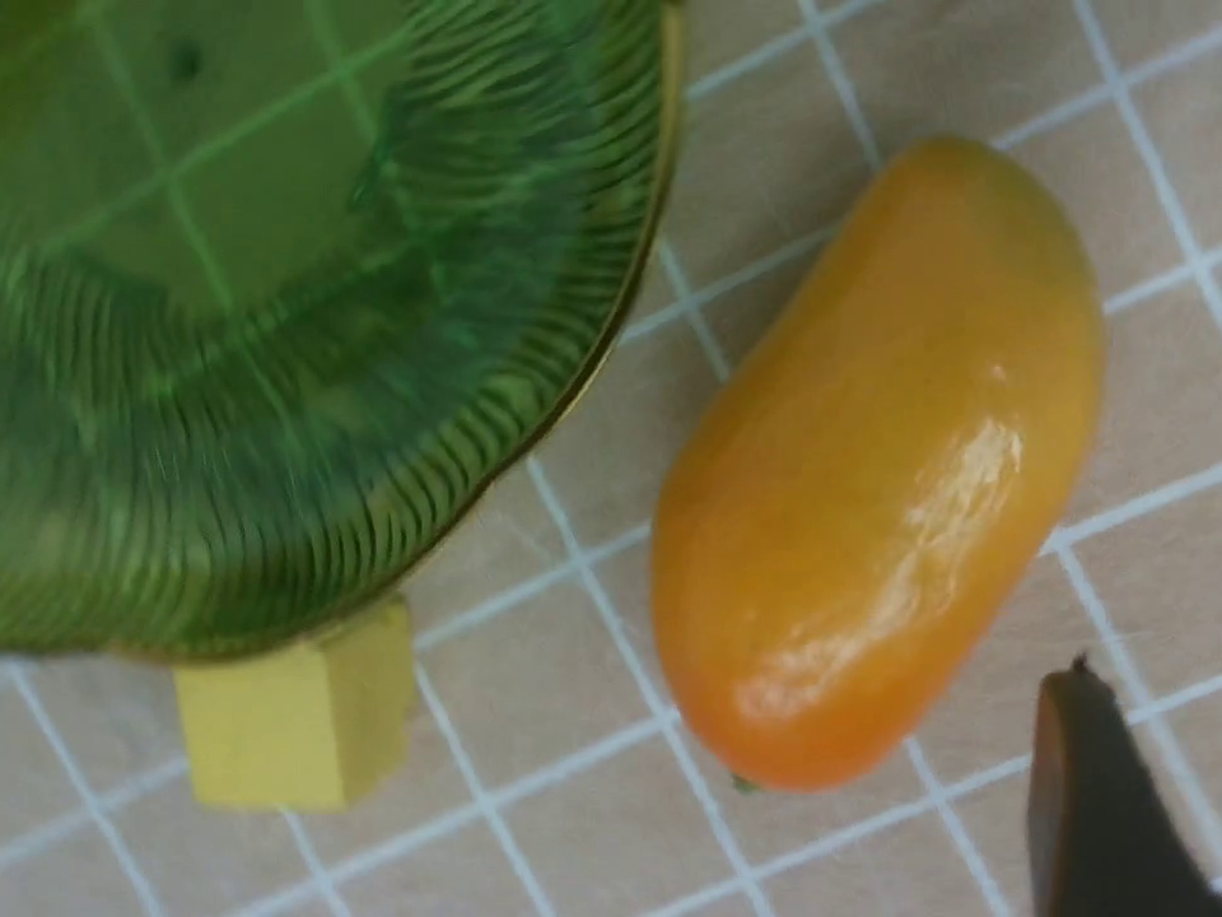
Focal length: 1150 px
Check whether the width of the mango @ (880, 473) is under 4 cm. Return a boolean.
false
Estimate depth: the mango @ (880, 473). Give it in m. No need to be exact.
Close to 0.20 m.
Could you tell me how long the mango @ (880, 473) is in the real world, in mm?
I'd guess 114 mm.
